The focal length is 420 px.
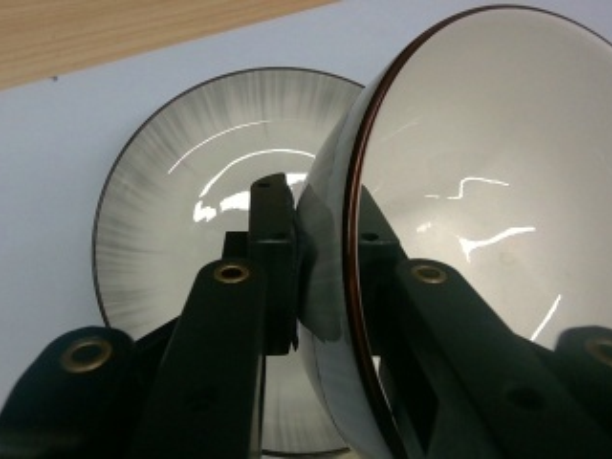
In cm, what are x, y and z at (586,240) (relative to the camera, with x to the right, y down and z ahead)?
(9.0, 0.3, 14.0)

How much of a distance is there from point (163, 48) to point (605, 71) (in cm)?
21.5

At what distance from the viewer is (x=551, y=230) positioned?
0.143m

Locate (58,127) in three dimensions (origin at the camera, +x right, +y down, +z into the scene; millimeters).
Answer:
(-133, -55, 211)

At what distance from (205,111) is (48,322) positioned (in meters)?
0.126

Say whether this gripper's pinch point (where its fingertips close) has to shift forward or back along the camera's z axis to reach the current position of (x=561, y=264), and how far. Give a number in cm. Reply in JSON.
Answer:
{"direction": "forward", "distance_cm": 3.2}

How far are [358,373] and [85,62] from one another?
0.823ft

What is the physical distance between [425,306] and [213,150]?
168 millimetres

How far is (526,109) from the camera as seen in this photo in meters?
0.125

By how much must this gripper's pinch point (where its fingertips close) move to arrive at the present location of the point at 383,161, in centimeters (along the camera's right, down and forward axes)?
(2.3, -2.9, 2.5)

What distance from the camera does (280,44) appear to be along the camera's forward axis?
256 millimetres

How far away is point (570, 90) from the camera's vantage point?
117 mm

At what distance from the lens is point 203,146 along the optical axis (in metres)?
0.209

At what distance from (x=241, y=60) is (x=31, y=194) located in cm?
13.9

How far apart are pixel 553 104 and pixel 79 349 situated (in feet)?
0.433

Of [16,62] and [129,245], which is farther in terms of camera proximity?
[16,62]

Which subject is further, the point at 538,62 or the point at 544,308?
the point at 544,308

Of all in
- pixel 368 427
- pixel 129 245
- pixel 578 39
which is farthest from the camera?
pixel 129 245

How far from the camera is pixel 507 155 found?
13.8 cm

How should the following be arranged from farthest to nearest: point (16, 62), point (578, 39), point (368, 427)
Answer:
point (16, 62) → point (578, 39) → point (368, 427)

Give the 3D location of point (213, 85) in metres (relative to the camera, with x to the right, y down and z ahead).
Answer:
(-0.047, -0.073, 0.205)

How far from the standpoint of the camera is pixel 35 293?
186 millimetres

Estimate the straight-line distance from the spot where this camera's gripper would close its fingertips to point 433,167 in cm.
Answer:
5.5

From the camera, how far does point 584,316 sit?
0.476 feet

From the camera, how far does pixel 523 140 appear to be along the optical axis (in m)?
0.134

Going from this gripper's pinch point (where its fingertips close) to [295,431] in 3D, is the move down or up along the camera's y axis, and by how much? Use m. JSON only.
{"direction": "down", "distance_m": 0.077}

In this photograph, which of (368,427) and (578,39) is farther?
(578,39)
